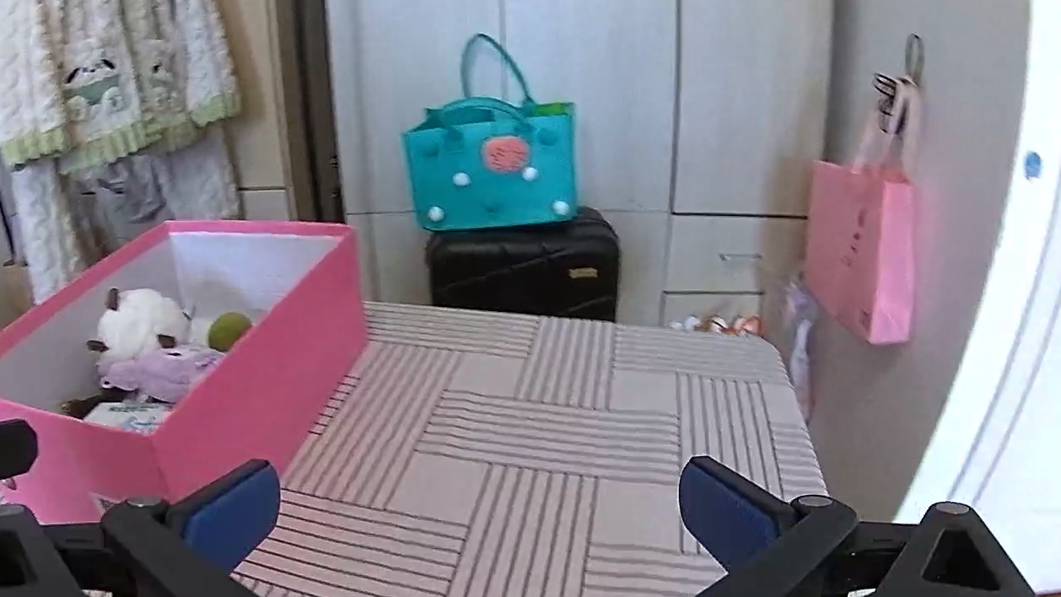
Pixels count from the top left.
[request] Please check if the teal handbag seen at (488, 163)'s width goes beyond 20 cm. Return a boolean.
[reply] True
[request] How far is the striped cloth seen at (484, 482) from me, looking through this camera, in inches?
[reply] 15.7 in
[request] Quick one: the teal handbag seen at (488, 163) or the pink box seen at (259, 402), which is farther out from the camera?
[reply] The teal handbag
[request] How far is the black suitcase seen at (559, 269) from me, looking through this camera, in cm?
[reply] 112.0 cm
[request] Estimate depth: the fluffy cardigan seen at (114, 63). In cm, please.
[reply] 94.0 cm
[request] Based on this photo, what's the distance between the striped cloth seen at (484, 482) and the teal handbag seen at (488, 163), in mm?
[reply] 767 mm
